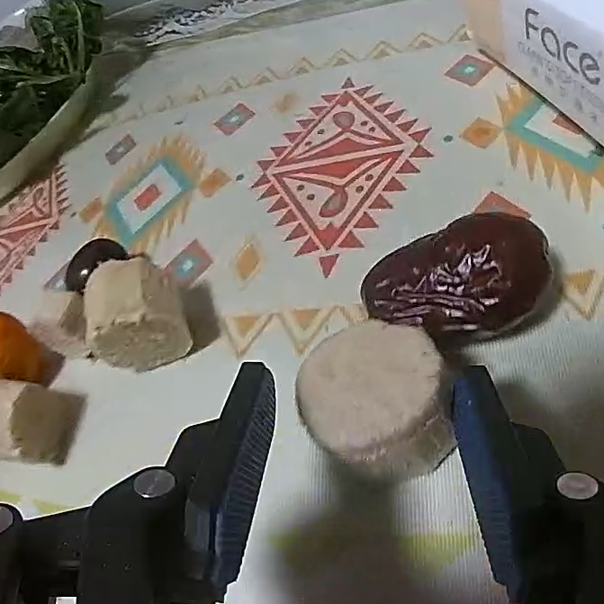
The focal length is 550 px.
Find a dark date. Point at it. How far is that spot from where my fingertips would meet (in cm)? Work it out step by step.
Where the fingertips would meet: pixel (364, 387), depth: about 12.9 cm
Dark date: pixel (475, 278), depth: about 13.1 cm
Forward = object depth - fingertip depth = 13.1 - 12.9 = 0.2 cm
Right of the fingertips: about 2.7 cm
Down from the fingertips: about -2.6 cm
Total distance = sqrt(forward^2 + right^2 + down^2) = sqrt(0.2^2 + 2.7^2 + (-2.6)^2) = 3.8 cm
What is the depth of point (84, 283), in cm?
18.4
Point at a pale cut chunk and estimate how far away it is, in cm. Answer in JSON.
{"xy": [135, 319], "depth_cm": 15.3}
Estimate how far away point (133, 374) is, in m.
0.175
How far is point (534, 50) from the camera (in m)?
0.181
